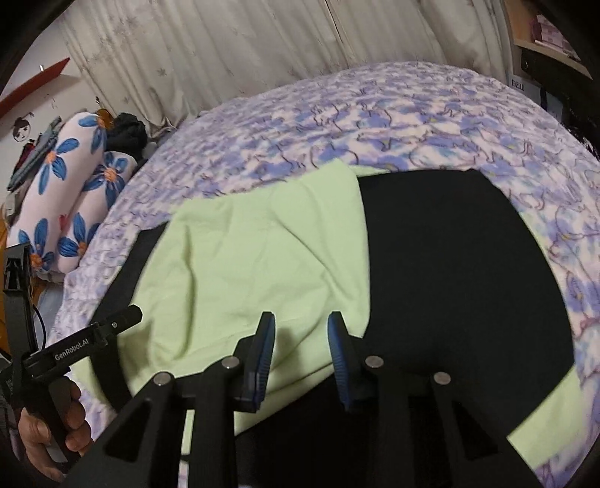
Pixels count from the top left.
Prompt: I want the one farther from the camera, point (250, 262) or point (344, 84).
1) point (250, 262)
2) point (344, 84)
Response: 2)

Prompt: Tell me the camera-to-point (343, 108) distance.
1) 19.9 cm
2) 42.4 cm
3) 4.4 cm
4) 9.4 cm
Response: 2)

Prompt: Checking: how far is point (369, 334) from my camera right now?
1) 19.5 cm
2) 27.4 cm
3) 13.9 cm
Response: 3)

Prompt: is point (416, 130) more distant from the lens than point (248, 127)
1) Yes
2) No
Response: 2)

